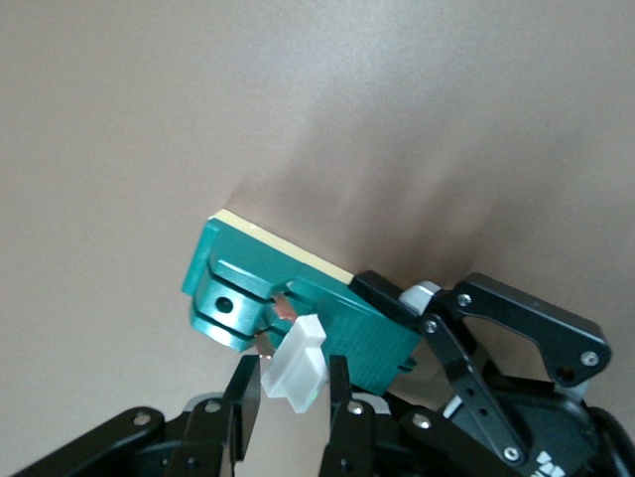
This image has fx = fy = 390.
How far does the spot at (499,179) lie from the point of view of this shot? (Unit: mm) 180mm
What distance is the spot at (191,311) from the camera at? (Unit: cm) 18.1cm
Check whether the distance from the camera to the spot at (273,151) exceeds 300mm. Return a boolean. False
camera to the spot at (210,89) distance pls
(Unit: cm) 18.9cm
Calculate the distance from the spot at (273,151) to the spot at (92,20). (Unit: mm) 109mm
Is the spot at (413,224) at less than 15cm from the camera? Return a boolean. False
